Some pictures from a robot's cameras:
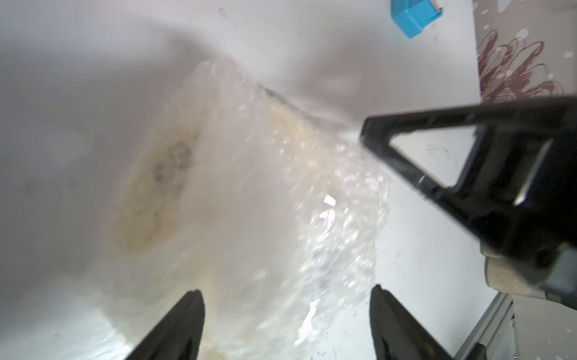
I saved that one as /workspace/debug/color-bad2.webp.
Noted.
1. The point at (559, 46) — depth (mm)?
Close to 452 mm.
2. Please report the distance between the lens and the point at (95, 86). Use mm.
Roughly 112 mm.
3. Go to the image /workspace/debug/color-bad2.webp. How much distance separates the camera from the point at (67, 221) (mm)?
Maybe 109 mm.
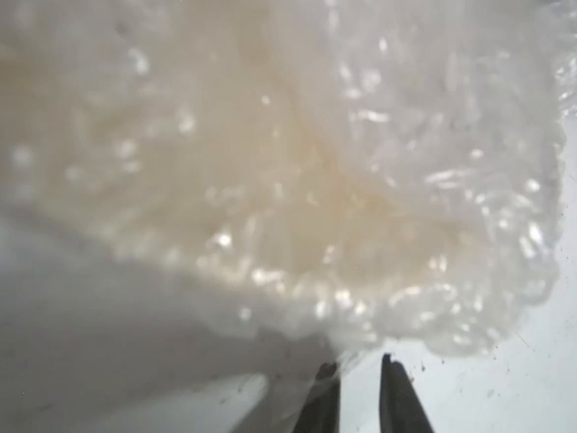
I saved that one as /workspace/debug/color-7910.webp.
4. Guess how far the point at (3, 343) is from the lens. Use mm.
About 76 mm.
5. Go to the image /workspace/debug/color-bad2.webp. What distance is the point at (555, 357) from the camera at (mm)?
514 mm.
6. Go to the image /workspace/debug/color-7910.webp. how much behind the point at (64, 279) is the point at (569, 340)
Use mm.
Estimated 86 mm.
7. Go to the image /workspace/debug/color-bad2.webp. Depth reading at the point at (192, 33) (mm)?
It's 139 mm away.
